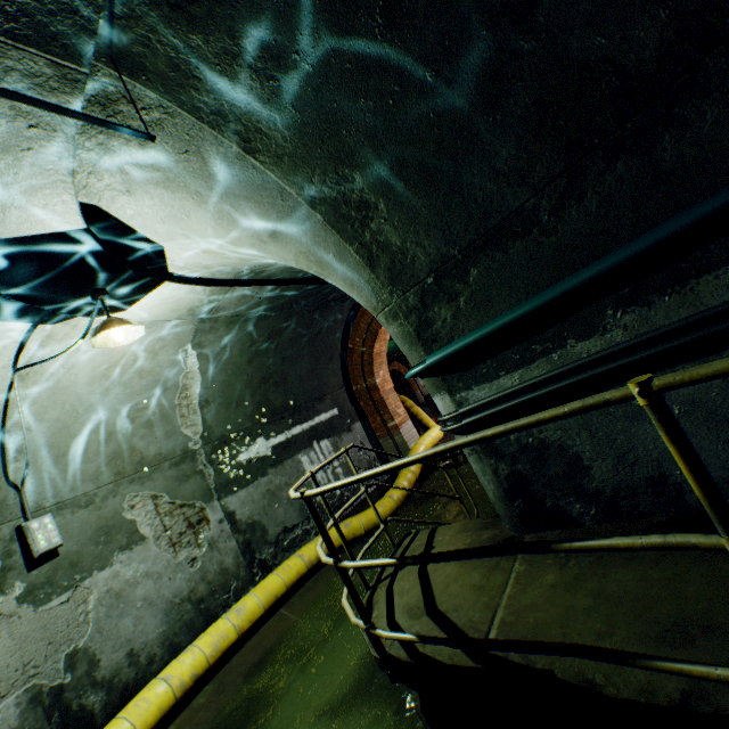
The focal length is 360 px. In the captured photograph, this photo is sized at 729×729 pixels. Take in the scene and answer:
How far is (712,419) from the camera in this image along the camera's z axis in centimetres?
212

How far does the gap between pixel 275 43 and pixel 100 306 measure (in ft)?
10.1

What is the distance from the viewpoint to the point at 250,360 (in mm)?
6875

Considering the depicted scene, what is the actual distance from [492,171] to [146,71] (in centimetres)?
212

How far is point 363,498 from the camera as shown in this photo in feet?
27.3

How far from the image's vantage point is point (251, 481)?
666 cm

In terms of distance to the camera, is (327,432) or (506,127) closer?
(506,127)

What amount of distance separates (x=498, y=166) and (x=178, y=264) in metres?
3.25

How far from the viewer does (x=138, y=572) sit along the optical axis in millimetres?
4852

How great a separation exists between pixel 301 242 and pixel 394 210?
0.87 meters

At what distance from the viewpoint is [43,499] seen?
4.27m

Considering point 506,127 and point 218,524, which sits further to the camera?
point 218,524

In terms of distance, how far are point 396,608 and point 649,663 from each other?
79.2 inches

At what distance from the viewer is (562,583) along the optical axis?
7.55 ft

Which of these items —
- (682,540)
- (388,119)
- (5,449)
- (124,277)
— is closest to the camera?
(682,540)

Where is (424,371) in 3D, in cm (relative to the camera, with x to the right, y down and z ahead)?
(52, 6, 314)

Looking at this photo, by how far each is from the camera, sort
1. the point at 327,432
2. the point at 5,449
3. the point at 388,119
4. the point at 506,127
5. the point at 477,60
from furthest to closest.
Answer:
the point at 327,432 > the point at 5,449 > the point at 388,119 > the point at 506,127 > the point at 477,60

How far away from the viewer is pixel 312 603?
5.73m

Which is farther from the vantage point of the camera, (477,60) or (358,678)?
(358,678)

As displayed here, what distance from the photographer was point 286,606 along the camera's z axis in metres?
5.74

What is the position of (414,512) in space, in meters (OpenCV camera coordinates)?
(1.03, 3.08, 7.61)

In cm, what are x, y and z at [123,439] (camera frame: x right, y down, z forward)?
(-343, 106, 518)

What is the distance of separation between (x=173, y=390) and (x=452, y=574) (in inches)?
190
